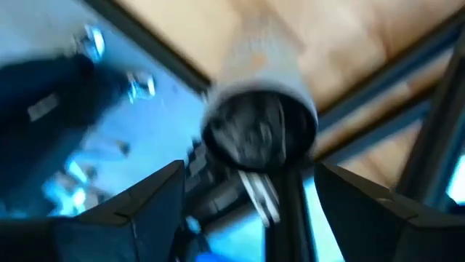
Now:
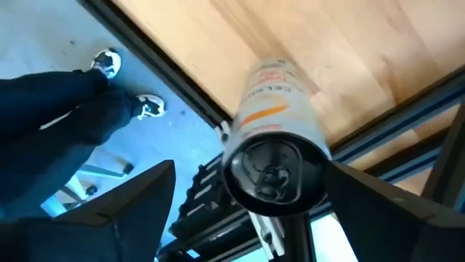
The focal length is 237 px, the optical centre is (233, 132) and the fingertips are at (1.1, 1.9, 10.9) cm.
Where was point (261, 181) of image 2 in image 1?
[245, 143]
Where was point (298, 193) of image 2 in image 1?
[283, 155]
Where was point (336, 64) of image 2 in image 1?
[324, 17]
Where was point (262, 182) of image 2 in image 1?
[246, 144]
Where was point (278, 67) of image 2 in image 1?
[260, 23]
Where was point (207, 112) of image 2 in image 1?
[194, 85]
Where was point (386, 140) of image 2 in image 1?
[379, 96]
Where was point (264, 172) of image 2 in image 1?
[246, 134]
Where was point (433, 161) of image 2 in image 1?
[423, 116]
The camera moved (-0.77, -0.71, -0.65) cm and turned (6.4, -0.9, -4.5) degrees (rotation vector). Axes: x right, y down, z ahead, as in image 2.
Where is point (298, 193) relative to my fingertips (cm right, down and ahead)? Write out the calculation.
Match in image 1: (283, 155)
Lens distortion: small
Without the rotation = (283, 155) rotated by (-6.4, 0.9, 4.5) degrees = (285, 186)
Parallax in x = 285 - 298 = -13 px
Pixels from centre = 285 - 233 = 52 px
Depth = (focal length · move right - pixels from centre · move ahead) / parallax = (237 · (-0.77) - 52 · (-0.65)) / (-13) = (-182.49 - (-33.8)) / (-13) = -148.69 / (-13) = 11.4 cm
Right of the camera = (x - centre x) · depth / focal length = (298 - 233) · 11.4 / 237 = 3.1 cm
Down from the camera = (y - centre y) · depth / focal length = (193 - 132) · 11.4 / 237 = 2.9 cm
Offset = (right, down, depth) - fingertips = (3.1, 2.9, 11.4) - (1.1, 1.9, 10.9) = (2.0, 1.0, 0.5) cm
Between the fingers? maybe
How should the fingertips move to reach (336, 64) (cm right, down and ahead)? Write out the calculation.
Match in image 1: (324, 17)
Lens distortion: small
Without the rotation = (324, 17) rotated by (-6.4, 0.9, 4.5) degrees = (332, 55)
Parallax in y = 55 - 64 = -9 px, too small to triangulate
Depth ≈ 22.9 cm
Right of the camera ≈ 10.1 cm
Down from the camera ≈ -6.6 cm
Offset = (right, down, depth) - fingertips = (10.1, -6.6, 22.9) - (1.1, 1.9, 10.9) = (9.0, -8.5, 12.0) cm
Between the fingers? no
